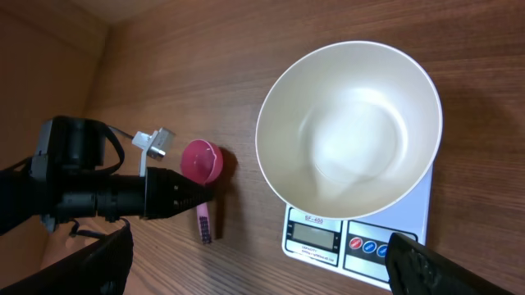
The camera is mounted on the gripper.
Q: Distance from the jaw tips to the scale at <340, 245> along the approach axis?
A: 153 mm more.
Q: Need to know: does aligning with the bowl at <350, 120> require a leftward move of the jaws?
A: No
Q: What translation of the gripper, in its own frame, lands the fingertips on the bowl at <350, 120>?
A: Using the gripper's own axes, the move from the fingertips to the bowl at <350, 120> is 102 mm to the right, 27 mm down and 217 mm forward.
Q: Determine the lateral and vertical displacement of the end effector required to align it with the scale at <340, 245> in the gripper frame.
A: It's 89 mm to the right and 152 mm down in the gripper's frame.
